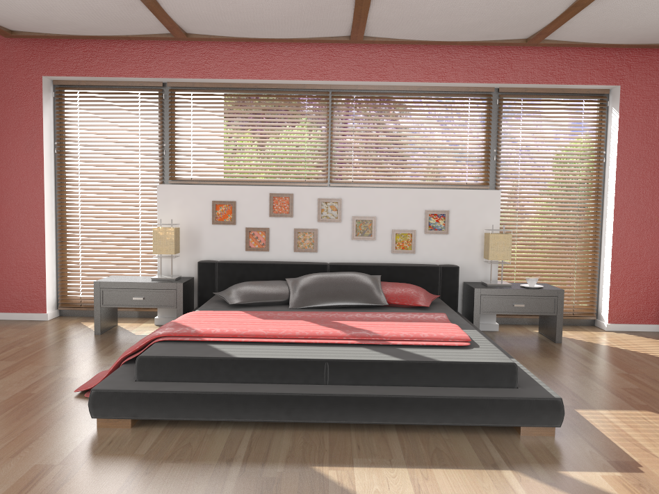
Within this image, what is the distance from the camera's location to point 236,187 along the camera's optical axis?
5199mm

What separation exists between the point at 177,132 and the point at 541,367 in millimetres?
3594

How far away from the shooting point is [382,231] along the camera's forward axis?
522 centimetres

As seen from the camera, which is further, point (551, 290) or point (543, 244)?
point (543, 244)

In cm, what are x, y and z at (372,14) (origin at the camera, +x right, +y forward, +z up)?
(29, 425, 160)

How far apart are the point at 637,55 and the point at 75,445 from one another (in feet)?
16.8

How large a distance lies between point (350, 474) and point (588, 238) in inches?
157

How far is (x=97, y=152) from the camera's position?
17.9ft

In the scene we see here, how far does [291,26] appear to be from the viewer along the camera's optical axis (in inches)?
175

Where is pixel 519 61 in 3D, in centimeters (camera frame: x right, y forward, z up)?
(160, 523, 157)

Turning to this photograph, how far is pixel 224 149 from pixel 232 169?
0.19m

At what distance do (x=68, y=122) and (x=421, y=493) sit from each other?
15.3 feet

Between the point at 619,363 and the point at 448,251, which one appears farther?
the point at 448,251

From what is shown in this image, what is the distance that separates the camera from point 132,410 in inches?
111

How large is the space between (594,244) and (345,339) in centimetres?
320

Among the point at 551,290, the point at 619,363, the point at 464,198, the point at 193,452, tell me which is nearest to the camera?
the point at 193,452

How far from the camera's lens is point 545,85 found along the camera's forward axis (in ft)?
17.3

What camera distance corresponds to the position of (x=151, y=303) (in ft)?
15.8

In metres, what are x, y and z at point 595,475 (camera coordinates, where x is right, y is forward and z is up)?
(1.06, 2.45, -0.91)

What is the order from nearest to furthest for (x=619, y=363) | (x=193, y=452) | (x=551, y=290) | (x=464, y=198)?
(x=193, y=452)
(x=619, y=363)
(x=551, y=290)
(x=464, y=198)

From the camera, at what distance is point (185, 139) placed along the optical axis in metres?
5.44

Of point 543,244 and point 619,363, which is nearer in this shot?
point 619,363

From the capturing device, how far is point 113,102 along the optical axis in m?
5.41
